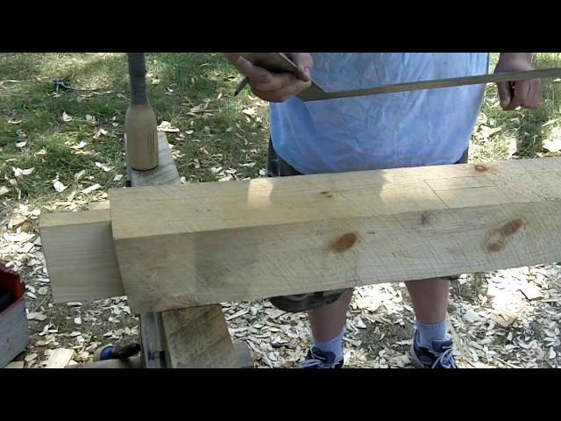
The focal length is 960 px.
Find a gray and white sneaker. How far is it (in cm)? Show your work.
Pixel: (434, 354)
Edge pixels: (411, 351), (453, 357)
Size in the image = sqrt((453 - 411)^2 + (357 - 351)^2) = 42 px
Physical size ≈ 12.0 cm
Distance from the camera = focal length * physical size / size in the image = 960 * 12.0 / 42 = 274.3 cm
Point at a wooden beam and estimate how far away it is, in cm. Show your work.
Pixel: (181, 324)
Edge pixels: (159, 134), (192, 366)
Size in the image = sqrt((192 - 159)^2 + (366 - 134)^2) = 234 px
Physical size ≈ 42.5 cm
Distance from the camera = focal length * physical size / size in the image = 960 * 42.5 / 234 = 174.4 cm
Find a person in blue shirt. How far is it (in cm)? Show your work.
Pixel: (377, 150)
Edge pixels: (340, 366), (387, 55)
Size in the image = sqrt((387 - 340)^2 + (366 - 55)^2) = 315 px
Physical size ≈ 69.3 cm
Distance from the camera = focal length * physical size / size in the image = 960 * 69.3 / 315 = 211.2 cm
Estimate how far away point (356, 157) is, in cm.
212.6
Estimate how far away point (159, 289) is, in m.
1.62
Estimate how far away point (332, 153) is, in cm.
213.9
